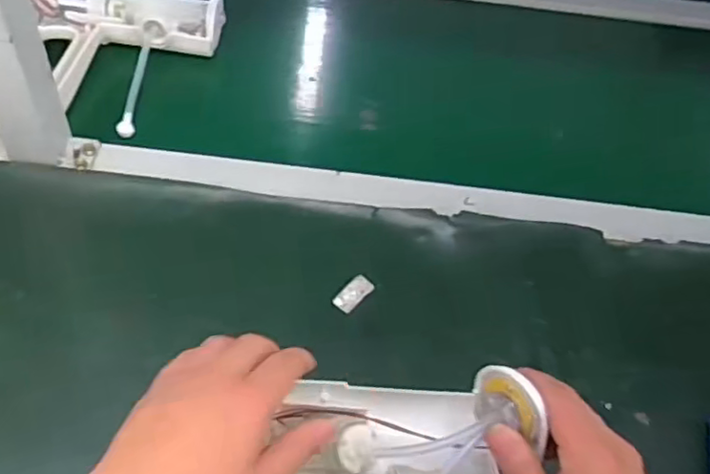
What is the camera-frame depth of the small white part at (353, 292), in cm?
50.0
